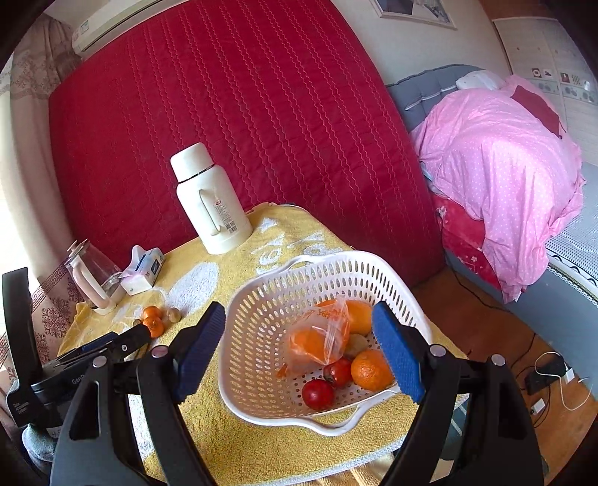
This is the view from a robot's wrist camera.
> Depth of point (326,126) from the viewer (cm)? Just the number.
87.8
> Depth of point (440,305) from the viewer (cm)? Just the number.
92.8
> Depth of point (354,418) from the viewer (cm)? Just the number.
10.4
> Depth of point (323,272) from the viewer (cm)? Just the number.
25.1
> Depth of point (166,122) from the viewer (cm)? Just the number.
76.7
